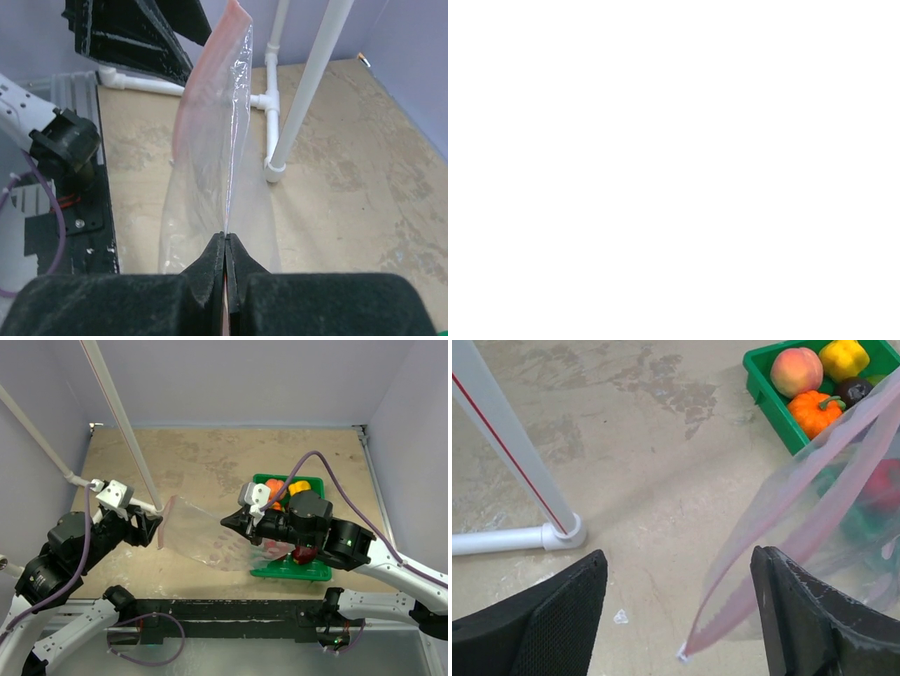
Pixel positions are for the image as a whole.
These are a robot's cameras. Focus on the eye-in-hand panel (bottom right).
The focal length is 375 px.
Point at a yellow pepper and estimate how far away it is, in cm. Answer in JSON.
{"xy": [843, 354], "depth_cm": 56.2}
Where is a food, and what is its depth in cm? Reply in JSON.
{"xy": [816, 410], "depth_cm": 53.4}
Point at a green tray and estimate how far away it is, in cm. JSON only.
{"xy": [763, 365], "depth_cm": 58.9}
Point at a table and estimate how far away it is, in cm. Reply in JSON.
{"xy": [637, 452], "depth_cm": 53.8}
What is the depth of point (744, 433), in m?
0.573
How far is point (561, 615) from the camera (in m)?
0.083
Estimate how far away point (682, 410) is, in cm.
58.2
